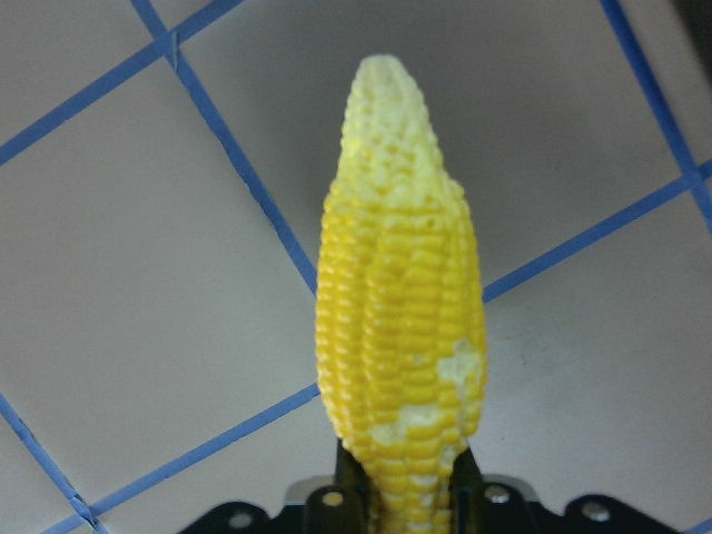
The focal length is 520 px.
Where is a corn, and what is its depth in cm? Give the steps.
Location: (402, 364)
Opposite edges: (317, 294), (481, 294)
Size in the image = 481 - 317 = 164 px
Real size ~ 3.7 cm
Depth = focal length * real size / size in the image = 520 * 3.7 / 164 = 11.7 cm
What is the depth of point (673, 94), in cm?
31.4
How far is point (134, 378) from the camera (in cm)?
35.8
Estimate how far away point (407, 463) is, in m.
0.114
